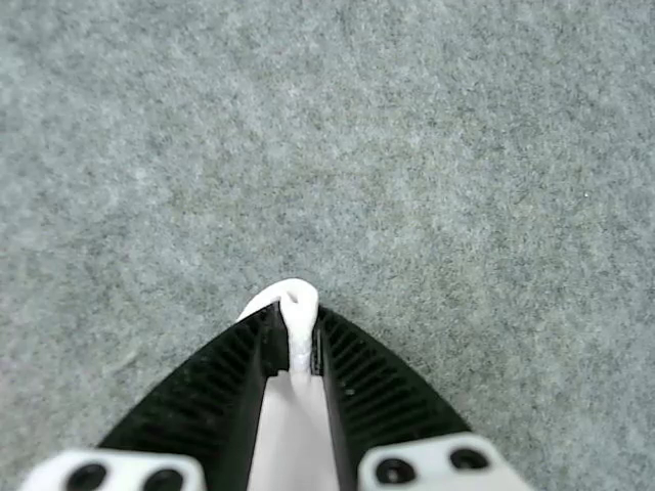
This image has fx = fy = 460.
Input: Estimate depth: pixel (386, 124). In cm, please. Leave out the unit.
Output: 16.4
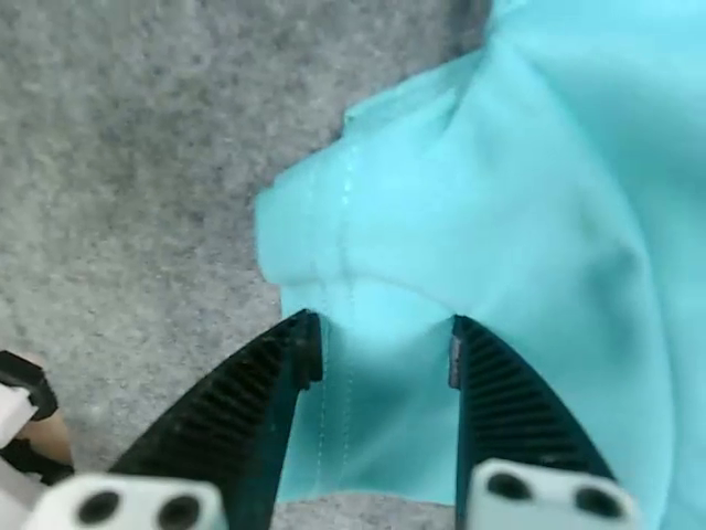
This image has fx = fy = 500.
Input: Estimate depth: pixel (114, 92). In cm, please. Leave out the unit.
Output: 10.4
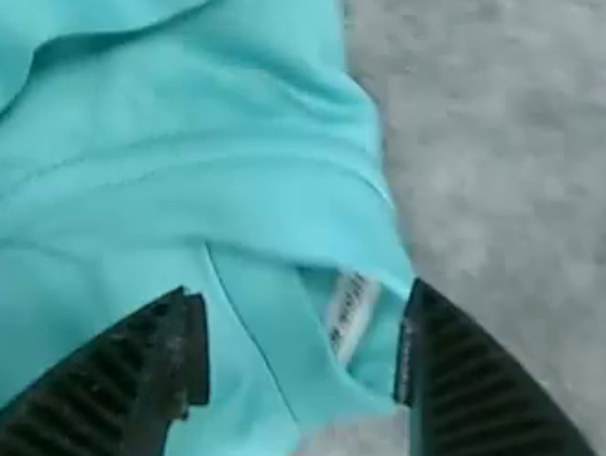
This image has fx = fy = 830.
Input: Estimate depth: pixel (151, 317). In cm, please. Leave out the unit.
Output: 12.6
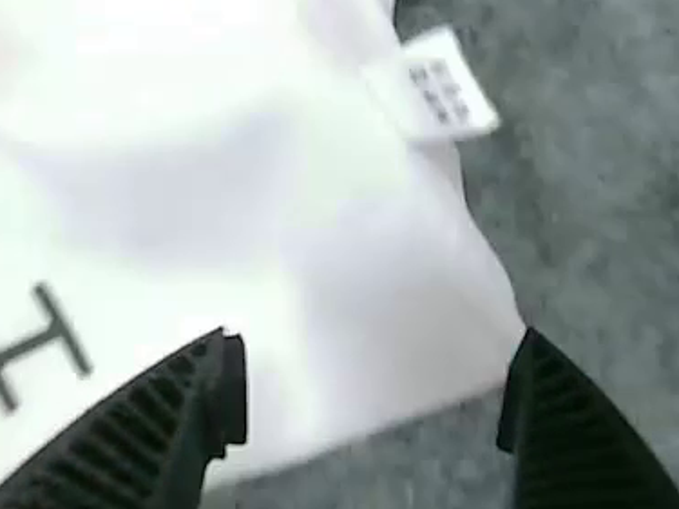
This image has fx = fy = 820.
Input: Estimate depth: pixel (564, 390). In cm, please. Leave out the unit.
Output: 11.7
